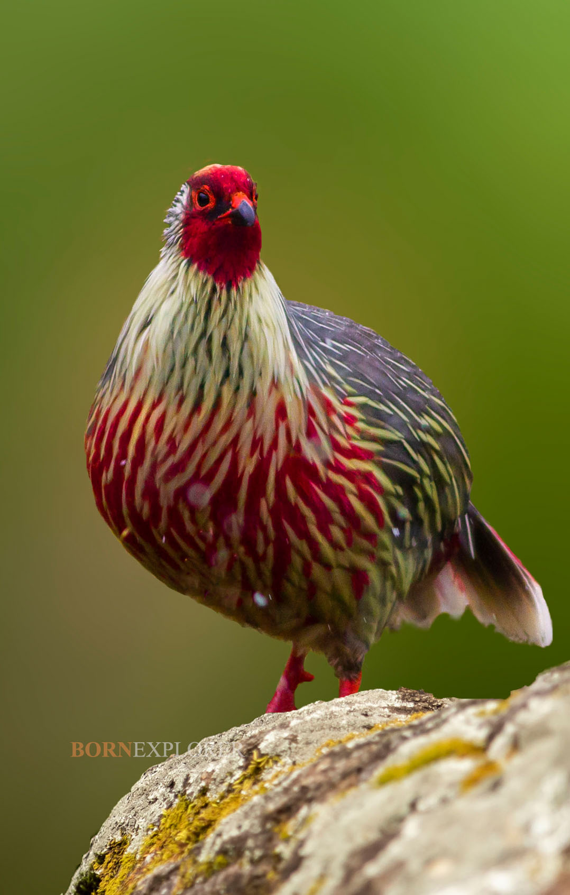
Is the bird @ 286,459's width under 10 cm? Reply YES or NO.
NO.
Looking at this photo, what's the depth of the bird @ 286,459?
24.3 in.
